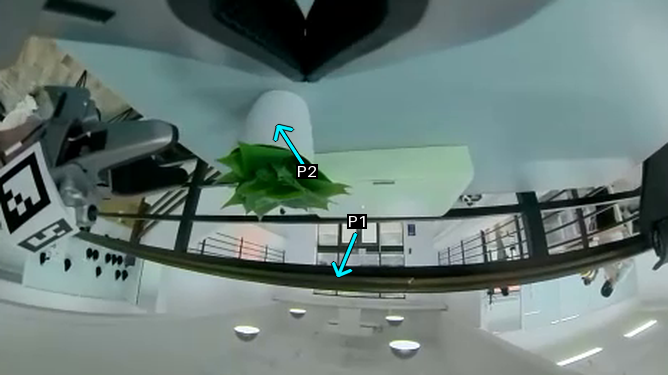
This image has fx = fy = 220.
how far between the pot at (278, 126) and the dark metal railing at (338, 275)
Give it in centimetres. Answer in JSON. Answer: {"value_cm": 53.8}
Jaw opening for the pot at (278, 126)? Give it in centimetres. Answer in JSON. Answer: {"value_cm": 8.2}
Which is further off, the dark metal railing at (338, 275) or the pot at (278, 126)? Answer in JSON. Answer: {"value": "dark metal railing"}
